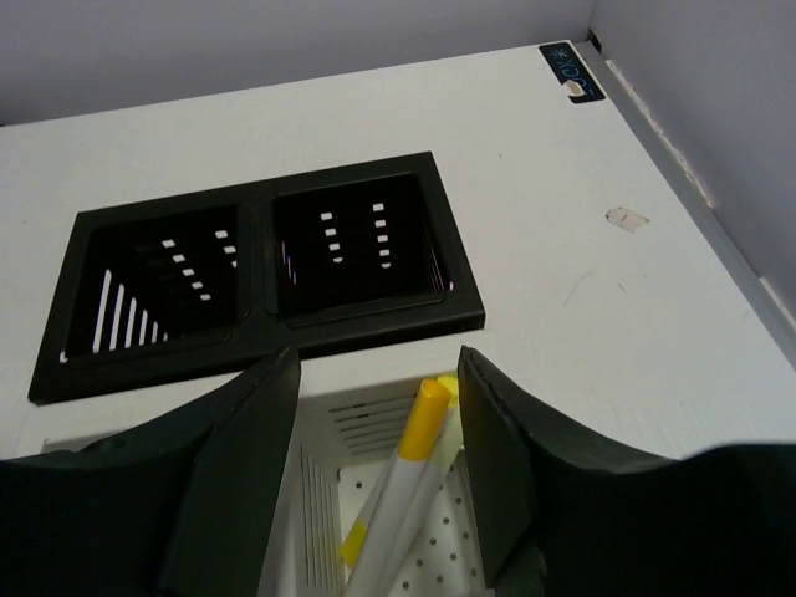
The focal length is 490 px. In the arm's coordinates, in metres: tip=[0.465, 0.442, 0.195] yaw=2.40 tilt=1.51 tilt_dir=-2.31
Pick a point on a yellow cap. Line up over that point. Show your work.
Yellow cap: pixel (429, 409)
Where the gripper would land: (399, 502)
Offset right in the image ≈ 0.016 m
Offset up in the image ≈ 0.000 m
Image right, in the arm's axes = (cos(yaw), sin(yaw)) = (cos(2.40), sin(2.40)) = (-0.737, 0.675)
Image up, in the arm's axes = (-sin(yaw), cos(yaw)) = (-0.675, -0.737)
Move = offset right · image right + offset up · image up = 0.016 · (-0.737, 0.675) + 0.000 · (-0.675, -0.737) = (-0.012, 0.011) m
Goal = tip + move = (0.465, 0.442) + (-0.012, 0.011) = (0.453, 0.453) m
Distance to move = √((-0.012)² + 0.011²) = 0.016 m
Lined up already (within 0.02 m)? 0.016 < 0.02, so yes
